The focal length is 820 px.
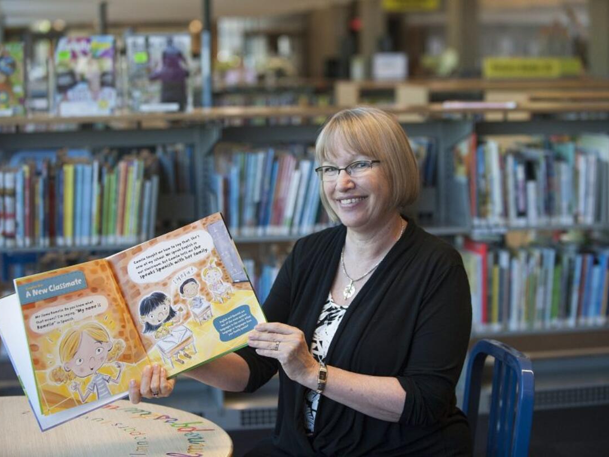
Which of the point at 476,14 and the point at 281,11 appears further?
the point at 476,14

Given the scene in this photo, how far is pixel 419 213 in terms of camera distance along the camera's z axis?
4.12 meters

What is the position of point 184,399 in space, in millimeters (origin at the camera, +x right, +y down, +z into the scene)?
(-572, 818, 3894)

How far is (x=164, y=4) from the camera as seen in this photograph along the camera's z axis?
681 centimetres

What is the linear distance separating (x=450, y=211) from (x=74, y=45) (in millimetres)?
1957

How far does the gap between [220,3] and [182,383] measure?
12.9 feet

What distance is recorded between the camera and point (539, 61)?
9.34 metres

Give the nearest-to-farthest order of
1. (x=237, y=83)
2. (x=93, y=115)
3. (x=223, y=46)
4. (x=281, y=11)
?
(x=93, y=115) < (x=281, y=11) < (x=237, y=83) < (x=223, y=46)

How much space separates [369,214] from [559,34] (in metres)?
9.55

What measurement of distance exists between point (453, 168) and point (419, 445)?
2289 millimetres

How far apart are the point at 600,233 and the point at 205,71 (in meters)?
2.75

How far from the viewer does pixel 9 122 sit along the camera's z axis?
3506 mm

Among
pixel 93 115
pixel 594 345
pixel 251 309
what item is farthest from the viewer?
pixel 594 345

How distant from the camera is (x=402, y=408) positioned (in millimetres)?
1874

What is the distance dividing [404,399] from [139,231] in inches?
82.9

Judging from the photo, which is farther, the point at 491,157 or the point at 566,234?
the point at 566,234

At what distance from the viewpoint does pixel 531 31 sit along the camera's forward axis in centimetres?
2152

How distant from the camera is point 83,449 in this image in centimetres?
178

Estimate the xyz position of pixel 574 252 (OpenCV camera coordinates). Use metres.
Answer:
(1.36, 0.12, 4.14)

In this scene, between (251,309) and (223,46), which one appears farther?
(223,46)

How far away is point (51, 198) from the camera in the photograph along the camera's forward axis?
3.65 metres

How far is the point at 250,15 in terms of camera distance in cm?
821

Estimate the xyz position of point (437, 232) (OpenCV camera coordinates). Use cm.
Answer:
(64, 2, 389)
